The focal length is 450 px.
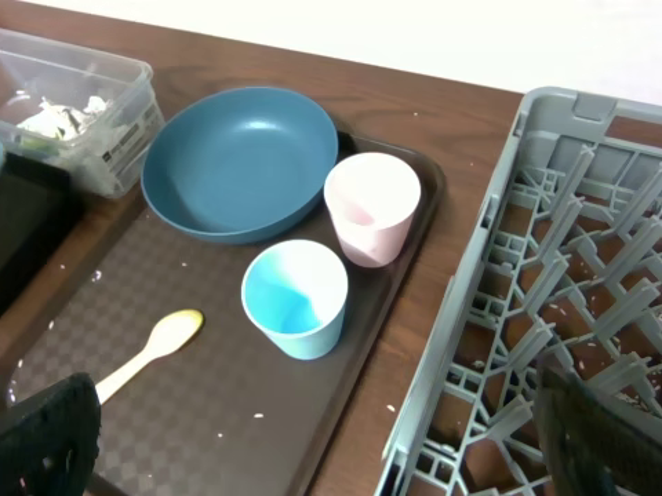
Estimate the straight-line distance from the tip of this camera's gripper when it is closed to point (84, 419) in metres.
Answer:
0.045

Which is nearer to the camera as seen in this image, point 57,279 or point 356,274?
point 356,274

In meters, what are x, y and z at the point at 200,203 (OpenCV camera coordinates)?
(-0.140, -0.048, 0.472)

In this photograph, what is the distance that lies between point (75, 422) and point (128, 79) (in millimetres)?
489

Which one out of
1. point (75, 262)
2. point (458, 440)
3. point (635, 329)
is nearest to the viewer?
point (458, 440)

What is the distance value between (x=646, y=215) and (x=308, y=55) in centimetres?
43.3

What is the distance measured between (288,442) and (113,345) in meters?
0.184

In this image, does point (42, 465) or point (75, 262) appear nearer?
point (42, 465)

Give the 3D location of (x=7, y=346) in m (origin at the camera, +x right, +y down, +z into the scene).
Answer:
(-0.304, 0.093, 0.402)

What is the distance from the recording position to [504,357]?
34.6 centimetres

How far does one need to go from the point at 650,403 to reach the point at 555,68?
34.3cm

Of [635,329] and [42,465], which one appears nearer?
[42,465]

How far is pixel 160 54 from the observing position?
64.0 centimetres

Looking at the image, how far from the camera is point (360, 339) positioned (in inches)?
14.90

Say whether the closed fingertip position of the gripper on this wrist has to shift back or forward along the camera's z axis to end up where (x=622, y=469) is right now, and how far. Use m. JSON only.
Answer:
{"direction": "back", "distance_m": 0.021}

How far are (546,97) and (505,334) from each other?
0.659 feet

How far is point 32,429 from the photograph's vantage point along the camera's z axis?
71mm

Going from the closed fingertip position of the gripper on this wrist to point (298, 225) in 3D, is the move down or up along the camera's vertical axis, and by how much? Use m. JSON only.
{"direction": "up", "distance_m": 0.057}

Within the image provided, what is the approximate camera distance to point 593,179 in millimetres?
430

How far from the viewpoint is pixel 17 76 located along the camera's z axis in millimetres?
597

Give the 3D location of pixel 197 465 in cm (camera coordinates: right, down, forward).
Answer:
(-10.2, 16.6, 33.5)

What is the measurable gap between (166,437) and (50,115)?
41.4 cm

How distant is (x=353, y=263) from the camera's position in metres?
0.418

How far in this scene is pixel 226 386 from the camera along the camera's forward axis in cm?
36.6

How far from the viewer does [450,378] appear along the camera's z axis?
13.76 inches

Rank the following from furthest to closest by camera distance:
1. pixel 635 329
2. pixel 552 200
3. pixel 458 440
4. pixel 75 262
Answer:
pixel 75 262, pixel 552 200, pixel 635 329, pixel 458 440

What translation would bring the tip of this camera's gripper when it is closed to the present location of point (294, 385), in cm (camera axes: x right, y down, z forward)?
(-2.5, 7.7, 26.8)
